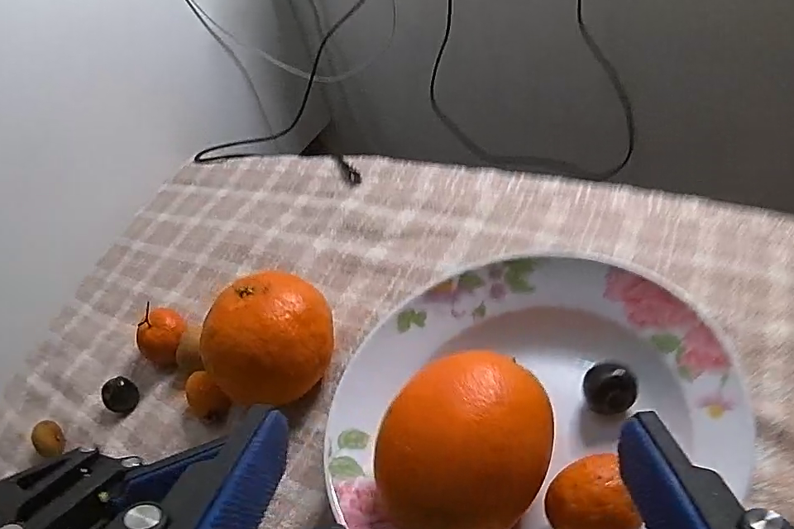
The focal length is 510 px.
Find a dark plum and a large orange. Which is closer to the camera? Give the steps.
Dark plum: pixel (609, 386), depth ≈ 20.9 cm
Large orange: pixel (463, 446), depth ≈ 16.1 cm
Compare the depths: 16.1 < 20.9
Answer: large orange
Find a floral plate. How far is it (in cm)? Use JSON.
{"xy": [719, 355], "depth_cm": 19.7}
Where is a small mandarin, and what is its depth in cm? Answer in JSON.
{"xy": [590, 502], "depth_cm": 16.0}
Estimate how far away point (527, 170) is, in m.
0.676
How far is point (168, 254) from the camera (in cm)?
38.2
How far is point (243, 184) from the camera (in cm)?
42.6
